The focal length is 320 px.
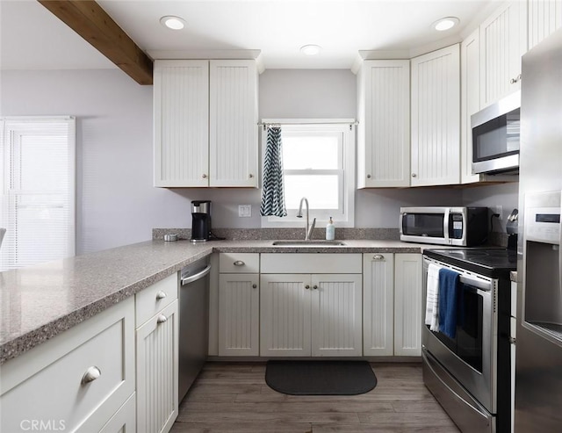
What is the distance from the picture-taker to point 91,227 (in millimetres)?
2945

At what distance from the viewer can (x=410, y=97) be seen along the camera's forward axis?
2562mm

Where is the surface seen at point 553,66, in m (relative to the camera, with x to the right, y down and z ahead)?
(0.90, -0.50, 1.07)

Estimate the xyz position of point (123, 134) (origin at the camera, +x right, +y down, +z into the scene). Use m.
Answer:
(-1.43, -0.74, 2.93)

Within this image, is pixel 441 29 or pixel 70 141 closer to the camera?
pixel 441 29

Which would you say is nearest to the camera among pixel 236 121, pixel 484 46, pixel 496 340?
pixel 496 340

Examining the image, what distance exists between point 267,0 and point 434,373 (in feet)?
8.03

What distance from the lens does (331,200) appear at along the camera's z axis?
9.75ft

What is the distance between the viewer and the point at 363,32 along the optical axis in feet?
7.50

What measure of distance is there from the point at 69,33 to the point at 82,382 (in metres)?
2.53

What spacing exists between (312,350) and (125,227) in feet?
6.43

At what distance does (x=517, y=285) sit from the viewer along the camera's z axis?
1.22 m

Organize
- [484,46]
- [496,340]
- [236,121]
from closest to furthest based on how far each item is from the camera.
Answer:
[496,340] < [484,46] < [236,121]

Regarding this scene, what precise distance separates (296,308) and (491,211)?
1.64m

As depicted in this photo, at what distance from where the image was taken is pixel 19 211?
2.93 metres

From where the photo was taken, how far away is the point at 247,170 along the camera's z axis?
8.59ft

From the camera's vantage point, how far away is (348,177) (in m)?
2.91

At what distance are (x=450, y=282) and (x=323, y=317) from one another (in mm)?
973

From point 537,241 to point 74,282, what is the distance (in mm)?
1584

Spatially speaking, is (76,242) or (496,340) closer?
(496,340)

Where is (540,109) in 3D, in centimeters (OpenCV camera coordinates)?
(90, -37, 112)

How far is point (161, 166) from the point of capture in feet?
8.61

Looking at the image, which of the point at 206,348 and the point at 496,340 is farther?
the point at 206,348
